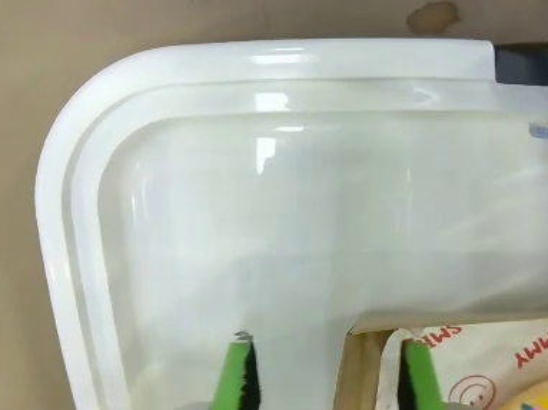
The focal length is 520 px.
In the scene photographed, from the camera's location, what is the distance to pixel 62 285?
0.144m

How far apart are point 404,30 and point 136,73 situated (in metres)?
0.079

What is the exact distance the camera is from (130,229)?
154mm

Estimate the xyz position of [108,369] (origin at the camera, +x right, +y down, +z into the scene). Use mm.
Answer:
(-54, 52, 155)

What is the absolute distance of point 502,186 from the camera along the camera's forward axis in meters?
0.147

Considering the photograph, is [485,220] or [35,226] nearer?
[485,220]

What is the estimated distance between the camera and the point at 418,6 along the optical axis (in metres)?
0.146

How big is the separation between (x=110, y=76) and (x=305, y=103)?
52 mm

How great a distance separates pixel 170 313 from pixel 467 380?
103 mm

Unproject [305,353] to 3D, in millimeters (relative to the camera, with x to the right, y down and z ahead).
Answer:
(10, 49, 165)

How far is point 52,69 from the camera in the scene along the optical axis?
0.517 ft

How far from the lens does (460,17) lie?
0.145 meters

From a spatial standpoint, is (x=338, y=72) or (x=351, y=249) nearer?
(x=338, y=72)

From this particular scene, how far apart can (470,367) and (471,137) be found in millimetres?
78

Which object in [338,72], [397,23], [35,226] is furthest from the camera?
[35,226]

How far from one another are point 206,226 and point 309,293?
0.038m

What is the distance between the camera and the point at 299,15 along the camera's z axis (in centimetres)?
14.9

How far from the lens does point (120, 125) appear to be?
135 millimetres

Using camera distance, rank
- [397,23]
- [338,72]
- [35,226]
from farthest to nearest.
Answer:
[35,226] > [397,23] > [338,72]

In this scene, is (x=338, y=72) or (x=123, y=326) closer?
(x=338, y=72)

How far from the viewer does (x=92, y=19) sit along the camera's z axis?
15.3cm

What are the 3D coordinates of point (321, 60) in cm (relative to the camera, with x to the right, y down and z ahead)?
(1.2, -3.6, 12.7)

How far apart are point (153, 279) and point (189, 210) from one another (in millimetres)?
26
